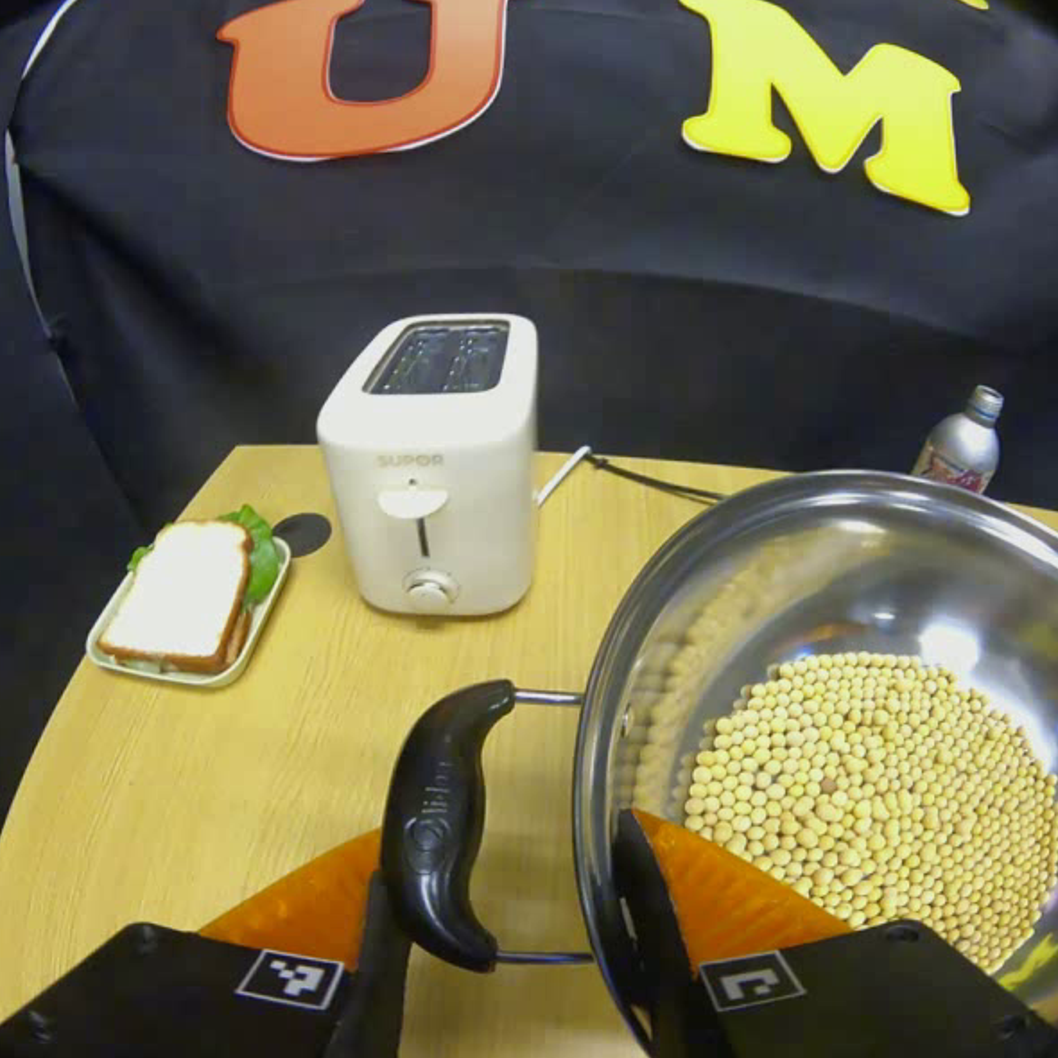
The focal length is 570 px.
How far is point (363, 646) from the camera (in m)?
0.364
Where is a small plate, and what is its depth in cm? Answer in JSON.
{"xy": [119, 666], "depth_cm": 31.4}
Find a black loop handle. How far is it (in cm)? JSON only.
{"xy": [438, 800], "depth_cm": 12.0}
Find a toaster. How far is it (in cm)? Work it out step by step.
Position in the image: (429, 411)
Endpoints: (325, 464), (531, 464)
Size in pixels = 531 - 325 = 206 px
Physical size ≈ 11.3 cm
Distance from the camera = focal length · physical size / size in pixels = 570 · 11.3 / 206 = 31.3 cm
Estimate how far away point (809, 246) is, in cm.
46.1
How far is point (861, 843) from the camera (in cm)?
17.1
